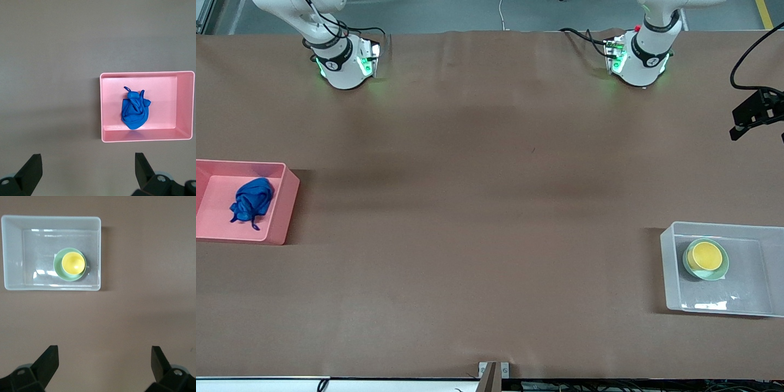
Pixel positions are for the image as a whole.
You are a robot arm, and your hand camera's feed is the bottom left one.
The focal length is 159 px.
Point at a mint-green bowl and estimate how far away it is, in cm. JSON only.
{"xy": [58, 269], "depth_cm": 59.7}
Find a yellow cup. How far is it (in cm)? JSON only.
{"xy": [73, 262], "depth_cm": 59.4}
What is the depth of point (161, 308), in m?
0.643
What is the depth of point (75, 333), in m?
0.640
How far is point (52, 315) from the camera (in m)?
0.631
